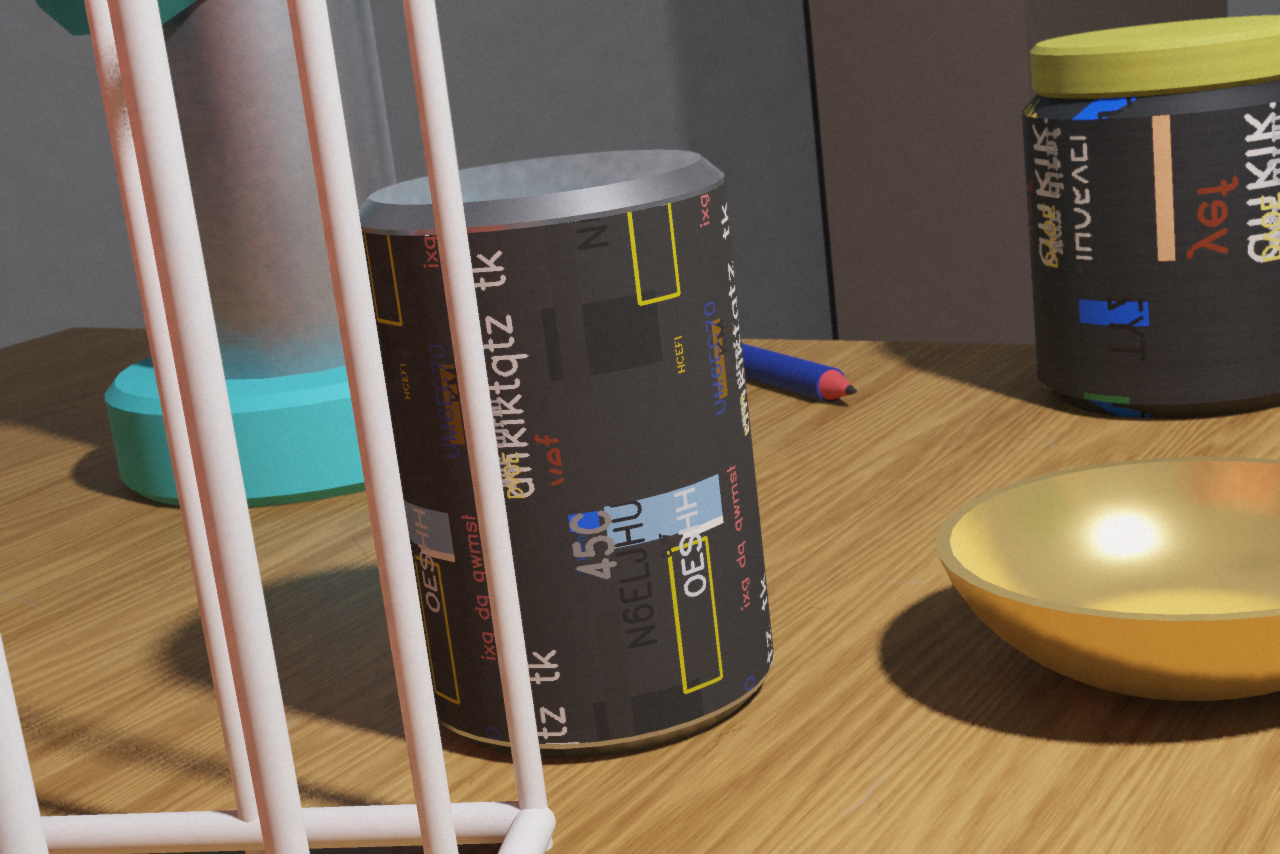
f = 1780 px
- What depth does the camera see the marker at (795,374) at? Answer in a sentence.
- Looking through the camera, the marker at (795,374) is about 23.6 inches away.
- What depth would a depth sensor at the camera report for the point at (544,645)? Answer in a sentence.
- The range from the camera to the point at (544,645) is 13.3 inches.
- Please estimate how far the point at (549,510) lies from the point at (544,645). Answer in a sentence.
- The actual distance between the point at (549,510) and the point at (544,645) is close to 1.1 inches.
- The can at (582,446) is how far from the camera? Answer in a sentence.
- From the lens, the can at (582,446) is about 12.9 inches away.
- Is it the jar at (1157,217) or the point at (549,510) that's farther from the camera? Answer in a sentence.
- Between the jar at (1157,217) and the point at (549,510), the more distant from the lens is the jar at (1157,217).
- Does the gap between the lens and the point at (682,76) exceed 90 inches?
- Yes
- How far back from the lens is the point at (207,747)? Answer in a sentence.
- From the viewpoint of this photo, the point at (207,747) is 14.7 inches away.
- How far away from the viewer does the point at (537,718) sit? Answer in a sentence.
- The point at (537,718) appears at a camera distance of 13.5 inches.
